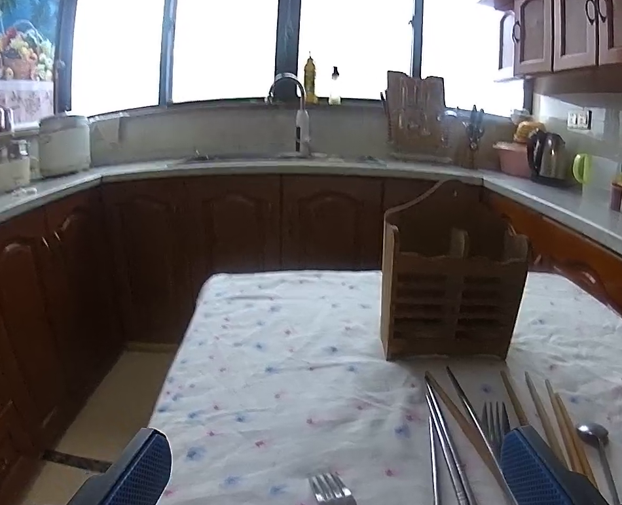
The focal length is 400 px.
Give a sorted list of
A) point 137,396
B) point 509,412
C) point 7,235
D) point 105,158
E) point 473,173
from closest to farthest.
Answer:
point 509,412 → point 7,235 → point 137,396 → point 473,173 → point 105,158

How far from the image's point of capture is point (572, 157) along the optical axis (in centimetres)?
151.8

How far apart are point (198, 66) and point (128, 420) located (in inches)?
68.83

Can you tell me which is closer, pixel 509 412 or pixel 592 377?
pixel 509 412

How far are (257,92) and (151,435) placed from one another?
212.1cm

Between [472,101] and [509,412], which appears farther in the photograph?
[472,101]

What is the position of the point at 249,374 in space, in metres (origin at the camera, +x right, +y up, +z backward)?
(-0.061, -0.118, -0.377)

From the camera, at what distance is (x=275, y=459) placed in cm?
27.1

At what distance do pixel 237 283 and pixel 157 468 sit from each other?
0.516 m

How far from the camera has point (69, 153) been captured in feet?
5.083

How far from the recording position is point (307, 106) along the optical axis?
6.000 feet

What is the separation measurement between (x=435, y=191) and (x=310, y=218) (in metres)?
1.018

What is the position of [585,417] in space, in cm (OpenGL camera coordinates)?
(26.2, -14.8, -29.6)

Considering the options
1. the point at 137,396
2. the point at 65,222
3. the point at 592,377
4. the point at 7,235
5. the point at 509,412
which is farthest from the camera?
the point at 137,396

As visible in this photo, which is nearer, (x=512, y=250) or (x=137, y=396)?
(x=512, y=250)

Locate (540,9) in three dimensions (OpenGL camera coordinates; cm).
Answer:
(88.9, 104.2, -122.9)

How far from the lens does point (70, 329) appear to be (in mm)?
1192

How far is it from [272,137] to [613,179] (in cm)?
147.1

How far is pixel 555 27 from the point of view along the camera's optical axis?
3.769 ft

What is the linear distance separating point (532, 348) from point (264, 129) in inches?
66.73

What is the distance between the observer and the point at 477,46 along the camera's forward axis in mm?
1850

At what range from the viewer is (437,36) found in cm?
186.0

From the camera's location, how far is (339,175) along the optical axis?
1372 millimetres
